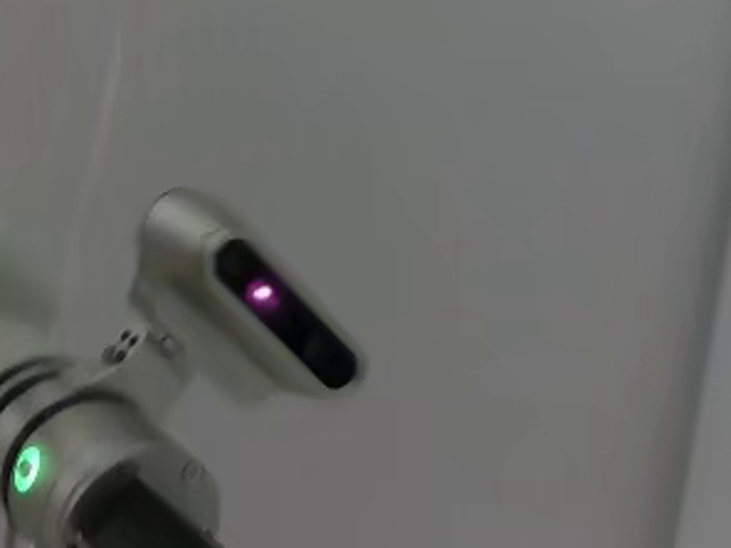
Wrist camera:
Q1. What depth does the camera see point 285,178 at?
[1] 79.3cm
[2] 42.8cm
A1. [1] 79.3cm

Q2. Estimate the distance from the camera to point 159,154.
[1] 77.0cm
[2] 161.4cm
A2. [1] 77.0cm

Q3. Say whether point 139,141 is located less than 30cm from the camera that shot this.
[1] Yes
[2] No
A3. [2] No

Q4. How long would a straight line from point 139,141 to point 712,529 be?
[1] 24.5cm
[2] 55.8cm
[3] 37.0cm
A4. [3] 37.0cm

Q5. Determine the distance from point 55,151 to point 285,178.
[1] 57.3cm
[2] 12.2cm
[3] 5.6cm
[4] 26.5cm
A5. [2] 12.2cm

Q6. From the camera, how far is point 45,124?
[1] 138.2cm
[2] 75.0cm
[3] 468.4cm
[4] 254.4cm
A6. [2] 75.0cm

